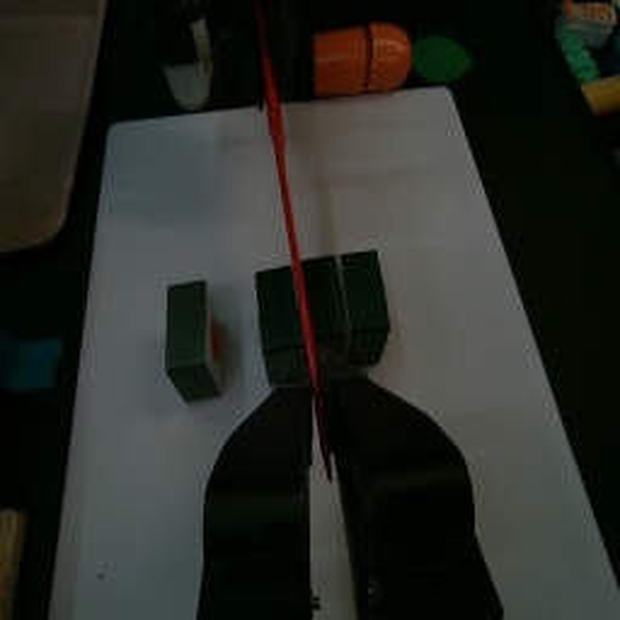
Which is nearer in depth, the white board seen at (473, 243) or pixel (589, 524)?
pixel (589, 524)
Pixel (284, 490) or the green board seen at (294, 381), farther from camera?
Not visible.
